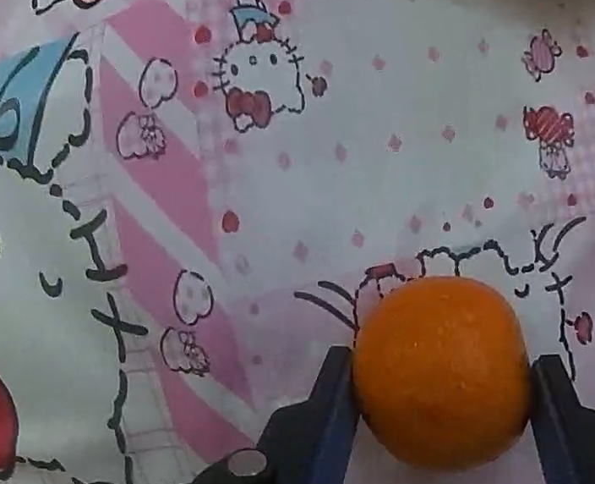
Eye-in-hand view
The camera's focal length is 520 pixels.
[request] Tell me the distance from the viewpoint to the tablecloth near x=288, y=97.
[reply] The distance between the lens and the tablecloth near x=288, y=97 is 13.5 centimetres.
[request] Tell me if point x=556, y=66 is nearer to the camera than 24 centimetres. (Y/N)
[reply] Y
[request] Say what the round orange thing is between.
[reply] the gripper's two dark fingers
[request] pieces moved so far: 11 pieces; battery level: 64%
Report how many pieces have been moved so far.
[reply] 11 pieces
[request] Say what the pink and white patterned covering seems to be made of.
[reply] fabric or thin plastic
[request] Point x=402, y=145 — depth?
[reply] In this image, the depth of point x=402, y=145 is roughly 13.4 centimetres.
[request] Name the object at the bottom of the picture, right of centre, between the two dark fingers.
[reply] an orange fruit
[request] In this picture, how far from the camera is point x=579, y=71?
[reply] Point x=579, y=71 appears at a camera distance of 13.2 centimetres.
